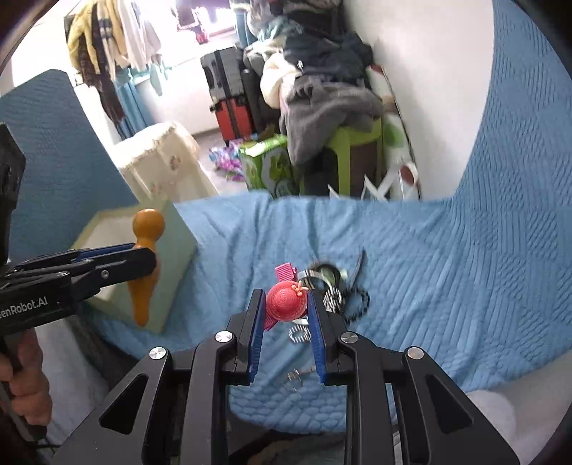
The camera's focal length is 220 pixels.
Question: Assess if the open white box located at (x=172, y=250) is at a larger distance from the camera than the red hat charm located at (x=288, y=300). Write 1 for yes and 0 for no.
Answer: 1

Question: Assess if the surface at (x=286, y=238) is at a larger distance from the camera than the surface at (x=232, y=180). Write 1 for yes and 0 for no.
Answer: 0

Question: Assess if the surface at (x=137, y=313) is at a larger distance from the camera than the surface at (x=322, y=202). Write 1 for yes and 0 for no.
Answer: 0

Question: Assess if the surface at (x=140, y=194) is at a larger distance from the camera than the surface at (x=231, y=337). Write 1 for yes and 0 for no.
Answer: 1

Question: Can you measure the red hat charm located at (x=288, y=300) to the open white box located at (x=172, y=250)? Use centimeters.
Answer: About 25.2cm, straight-line.

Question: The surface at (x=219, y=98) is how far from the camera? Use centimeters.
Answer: Roughly 126.9cm from the viewpoint.

